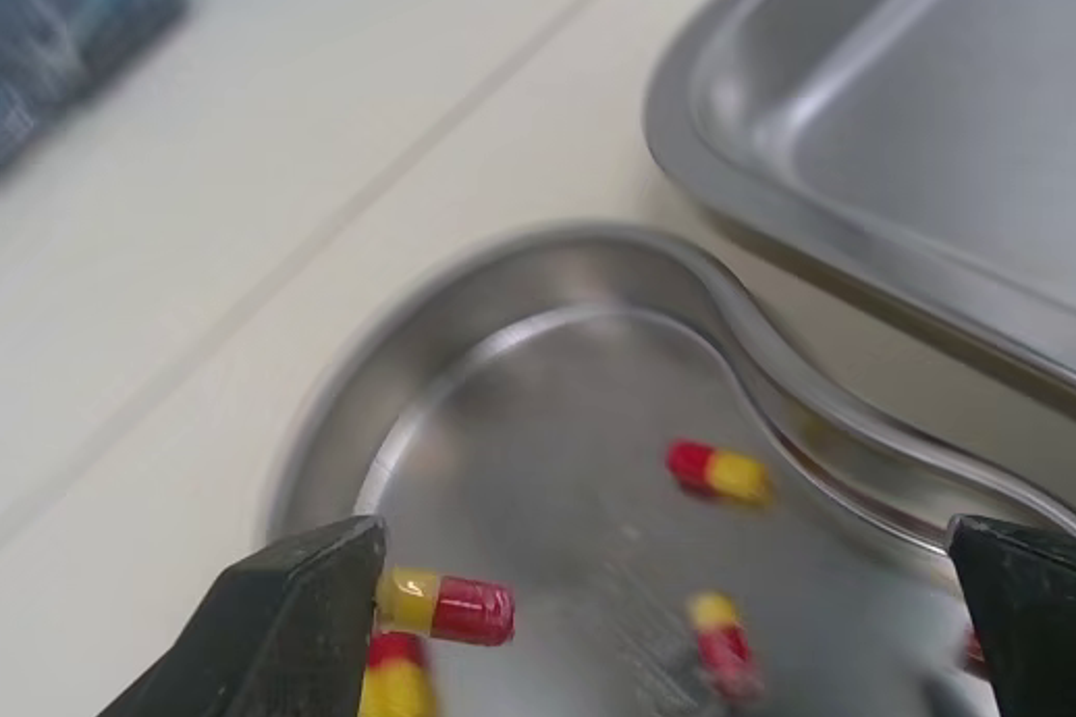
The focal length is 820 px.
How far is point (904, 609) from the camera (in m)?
0.128
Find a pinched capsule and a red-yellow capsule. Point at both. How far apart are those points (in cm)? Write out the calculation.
Pinched capsule: at (703, 468), depth ~ 15.3 cm
Red-yellow capsule: at (428, 603), depth ~ 10.9 cm
Gap across the image ~ 4.6 cm
Depth gap = 15.3 - 10.9 = 4.4 cm
Distance = sqrt(gap across the image**2 + depth gap**2) = sqrt(4.6**2 + 4.4**2) = 6.4 cm
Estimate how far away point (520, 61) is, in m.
0.247
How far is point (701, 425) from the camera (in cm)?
15.9
